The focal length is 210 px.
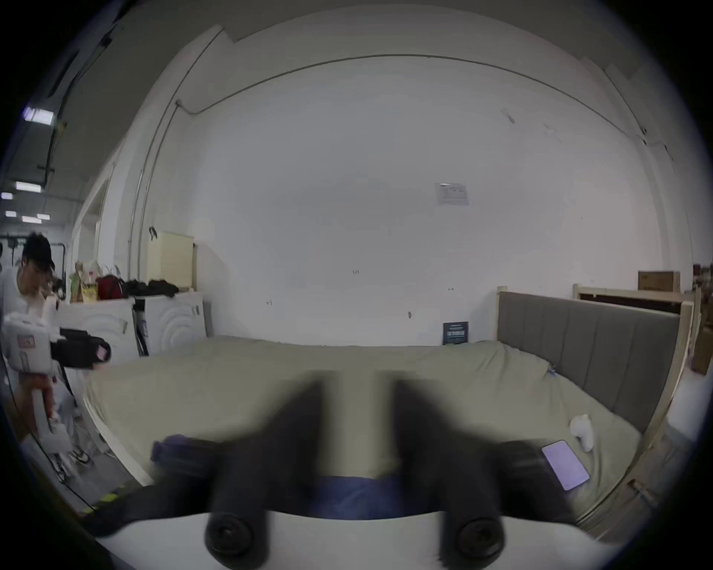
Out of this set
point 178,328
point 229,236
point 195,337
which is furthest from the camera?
point 229,236

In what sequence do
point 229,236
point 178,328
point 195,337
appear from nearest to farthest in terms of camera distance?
1. point 178,328
2. point 195,337
3. point 229,236

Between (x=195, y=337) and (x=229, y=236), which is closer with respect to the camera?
(x=195, y=337)

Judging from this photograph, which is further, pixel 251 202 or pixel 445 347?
pixel 251 202

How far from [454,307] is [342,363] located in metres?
0.798

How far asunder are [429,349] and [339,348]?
540mm

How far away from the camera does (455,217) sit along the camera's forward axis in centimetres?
126.6

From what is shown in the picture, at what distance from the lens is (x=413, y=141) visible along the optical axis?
129.1cm

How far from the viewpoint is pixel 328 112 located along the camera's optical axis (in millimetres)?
1380

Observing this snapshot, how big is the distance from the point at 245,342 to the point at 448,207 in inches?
65.21

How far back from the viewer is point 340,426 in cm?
50.3

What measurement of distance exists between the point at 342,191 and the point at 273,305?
0.951 m

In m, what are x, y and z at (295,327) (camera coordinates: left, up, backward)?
(0.430, -0.295, -1.431)

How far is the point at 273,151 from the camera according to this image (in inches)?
56.91

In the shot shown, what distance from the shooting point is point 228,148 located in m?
1.521

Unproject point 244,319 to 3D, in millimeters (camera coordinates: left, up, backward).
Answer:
(884, -268, -1501)

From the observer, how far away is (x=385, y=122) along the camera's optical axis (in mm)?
1317

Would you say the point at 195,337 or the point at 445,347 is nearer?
the point at 445,347

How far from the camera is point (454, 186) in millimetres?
1260

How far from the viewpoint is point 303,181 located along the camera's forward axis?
1.410 m

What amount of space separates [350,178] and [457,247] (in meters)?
0.871

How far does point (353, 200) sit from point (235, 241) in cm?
98.8

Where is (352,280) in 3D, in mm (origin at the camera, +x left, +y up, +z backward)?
(26, 32, -1371)
